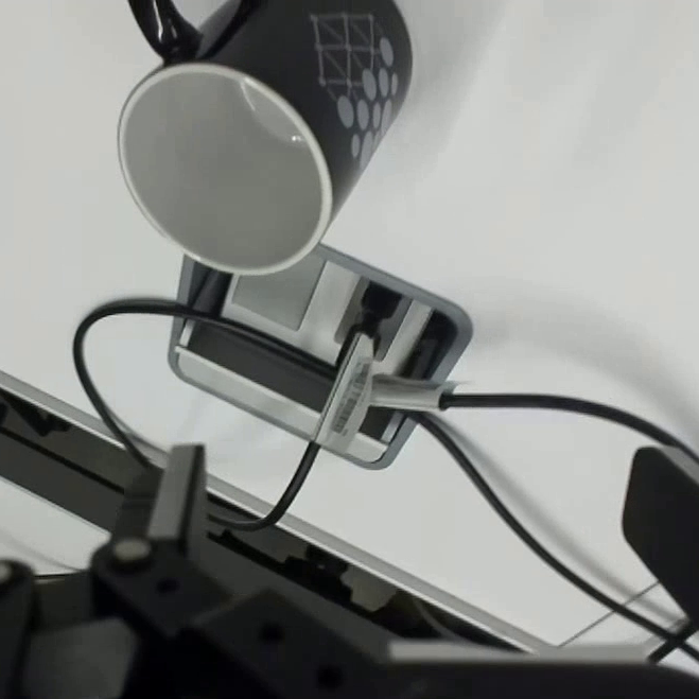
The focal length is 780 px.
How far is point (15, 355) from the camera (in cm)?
59.7
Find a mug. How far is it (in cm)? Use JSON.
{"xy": [256, 120], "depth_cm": 34.2}
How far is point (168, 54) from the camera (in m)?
0.275
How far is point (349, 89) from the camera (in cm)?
28.3
